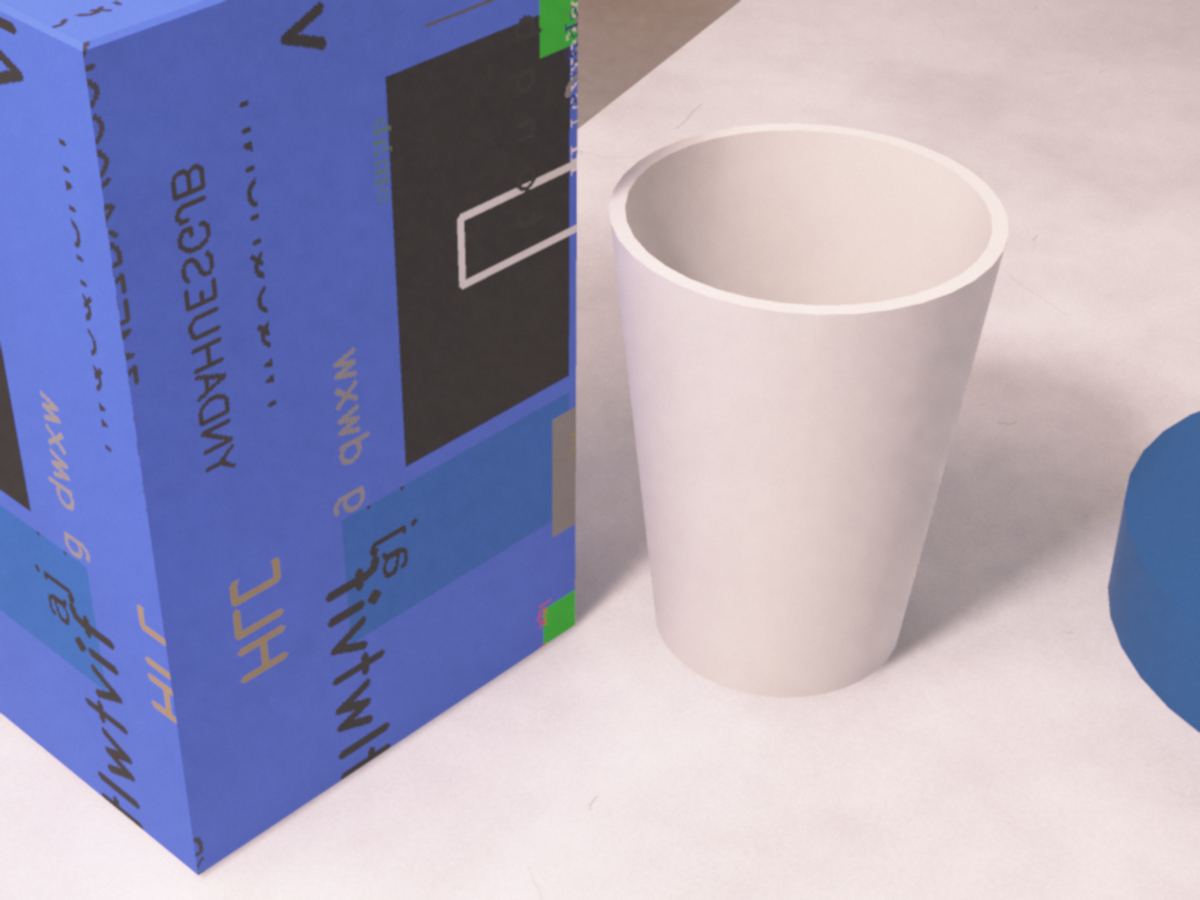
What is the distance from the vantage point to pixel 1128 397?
0.525 m

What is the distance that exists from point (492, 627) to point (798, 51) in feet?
1.080

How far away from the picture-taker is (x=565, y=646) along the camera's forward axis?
44.4 cm

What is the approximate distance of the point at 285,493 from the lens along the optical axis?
36.3cm

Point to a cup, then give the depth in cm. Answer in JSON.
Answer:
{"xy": [796, 397], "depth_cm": 37.9}

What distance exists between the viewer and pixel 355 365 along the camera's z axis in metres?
0.363

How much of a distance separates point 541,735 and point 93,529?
4.24 inches

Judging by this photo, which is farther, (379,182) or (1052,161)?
(1052,161)

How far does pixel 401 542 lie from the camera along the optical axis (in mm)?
393

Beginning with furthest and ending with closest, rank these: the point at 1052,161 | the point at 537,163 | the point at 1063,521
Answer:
1. the point at 1052,161
2. the point at 1063,521
3. the point at 537,163

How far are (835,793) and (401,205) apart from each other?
14.4 cm

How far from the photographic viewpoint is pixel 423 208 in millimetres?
360

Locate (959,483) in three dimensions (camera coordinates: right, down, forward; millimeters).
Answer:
(85, 8, 494)

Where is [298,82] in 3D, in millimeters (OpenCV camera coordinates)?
(-47, -57, 327)

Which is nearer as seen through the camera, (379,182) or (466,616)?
(379,182)

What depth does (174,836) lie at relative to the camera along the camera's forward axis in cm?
38.8

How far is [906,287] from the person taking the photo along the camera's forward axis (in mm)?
429

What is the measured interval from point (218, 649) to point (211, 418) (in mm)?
47
